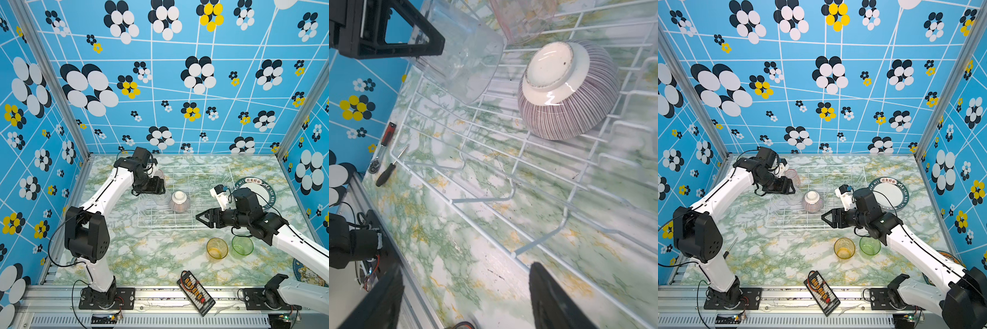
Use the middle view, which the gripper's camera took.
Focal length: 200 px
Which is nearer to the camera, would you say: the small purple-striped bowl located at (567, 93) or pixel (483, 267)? the small purple-striped bowl located at (567, 93)
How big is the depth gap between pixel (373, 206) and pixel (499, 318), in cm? approximately 23.7 cm
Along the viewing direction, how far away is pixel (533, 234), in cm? approximately 26.7 cm
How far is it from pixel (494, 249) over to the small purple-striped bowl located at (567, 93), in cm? approximately 21.2 cm
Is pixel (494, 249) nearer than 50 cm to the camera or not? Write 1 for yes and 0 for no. 1
